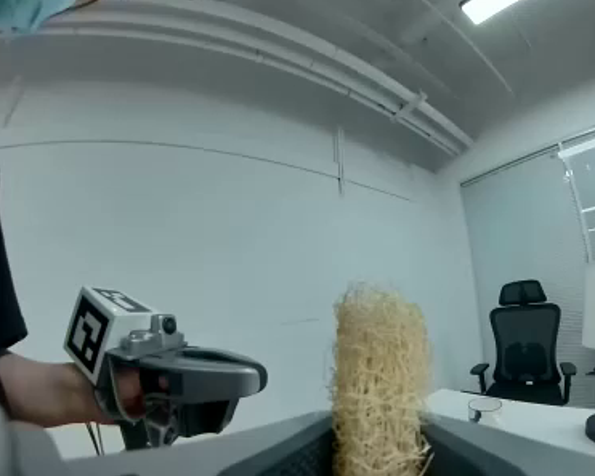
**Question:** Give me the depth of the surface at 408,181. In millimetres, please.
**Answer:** 2331 mm

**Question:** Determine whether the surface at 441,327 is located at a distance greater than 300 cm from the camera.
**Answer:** no

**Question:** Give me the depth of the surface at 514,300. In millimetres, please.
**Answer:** 1240 mm

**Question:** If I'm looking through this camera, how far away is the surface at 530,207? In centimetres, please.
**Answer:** 153.7 cm

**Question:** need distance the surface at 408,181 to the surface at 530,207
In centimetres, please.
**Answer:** 121.4 cm

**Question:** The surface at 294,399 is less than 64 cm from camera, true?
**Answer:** no

